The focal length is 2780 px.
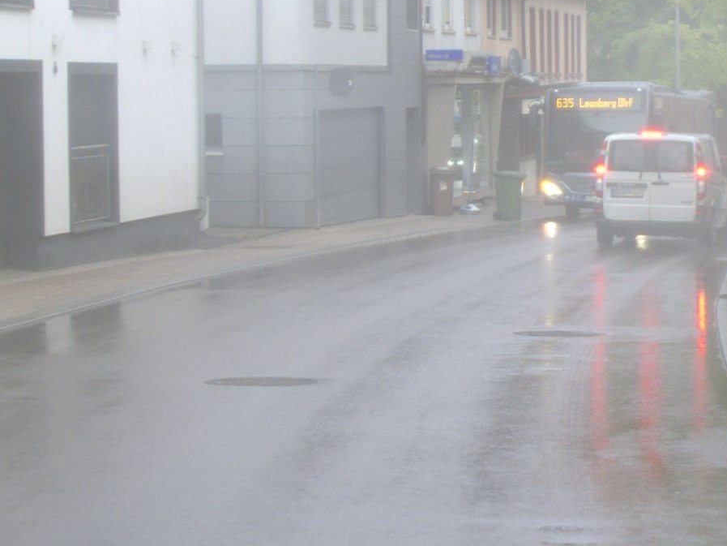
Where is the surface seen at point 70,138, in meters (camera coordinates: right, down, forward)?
(-3.73, -1.70, 35.37)

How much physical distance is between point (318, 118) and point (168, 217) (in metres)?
10.9

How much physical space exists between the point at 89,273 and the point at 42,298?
17.3 ft

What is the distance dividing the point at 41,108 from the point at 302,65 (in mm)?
15598

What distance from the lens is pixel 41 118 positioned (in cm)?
3510

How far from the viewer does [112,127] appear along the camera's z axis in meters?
37.8

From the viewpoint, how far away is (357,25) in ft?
174

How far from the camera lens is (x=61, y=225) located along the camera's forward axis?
35.2 meters

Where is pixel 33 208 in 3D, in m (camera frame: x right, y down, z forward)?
(-4.18, -0.80, 35.22)

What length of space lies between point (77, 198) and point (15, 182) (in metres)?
1.14

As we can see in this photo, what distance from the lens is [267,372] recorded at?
19.6m

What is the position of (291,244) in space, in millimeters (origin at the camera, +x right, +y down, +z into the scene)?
(-1154, -449, 44292)

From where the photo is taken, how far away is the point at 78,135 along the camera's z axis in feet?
117

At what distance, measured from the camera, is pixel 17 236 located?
3486cm

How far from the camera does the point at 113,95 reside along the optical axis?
124 ft

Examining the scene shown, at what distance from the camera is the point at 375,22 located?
55.2 meters
